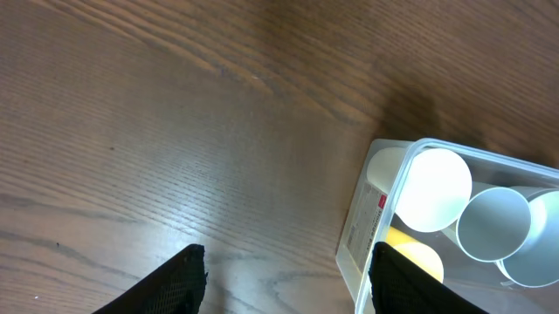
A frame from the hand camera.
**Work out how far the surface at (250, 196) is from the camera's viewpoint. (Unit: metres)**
Depth: 0.324 m.

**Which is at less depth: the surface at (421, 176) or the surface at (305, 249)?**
Pretty sure it's the surface at (421, 176).

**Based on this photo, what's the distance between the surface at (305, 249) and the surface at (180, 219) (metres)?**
0.151 m

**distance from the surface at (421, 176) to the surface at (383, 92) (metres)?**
Roughly 0.114 m.

